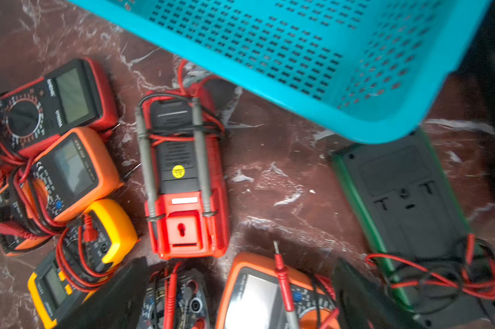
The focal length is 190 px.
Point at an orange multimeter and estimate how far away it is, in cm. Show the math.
Location: (71, 174)
Edges: (30, 165), (70, 219)
Span in pixels = √((70 − 30)² + (219 − 165)²) = 67 px
Physical span ≈ 7.8 cm
Distance = focal length × physical span / span in pixels = 190 × 7.8 / 67 = 22.1 cm
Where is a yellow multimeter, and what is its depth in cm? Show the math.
Location: (96, 243)
Edges: (35, 306), (126, 214)
Span in pixels = √((126 − 35)² + (306 − 214)²) = 129 px
Physical span ≈ 14.9 cm
Distance = focal length × physical span / span in pixels = 190 × 14.9 / 129 = 21.9 cm
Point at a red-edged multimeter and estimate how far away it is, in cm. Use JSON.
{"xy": [68, 99], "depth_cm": 24.0}
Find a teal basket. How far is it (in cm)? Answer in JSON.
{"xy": [352, 58], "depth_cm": 22.4}
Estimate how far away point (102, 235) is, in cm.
20.8
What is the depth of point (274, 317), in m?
0.18
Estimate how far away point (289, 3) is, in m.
0.24
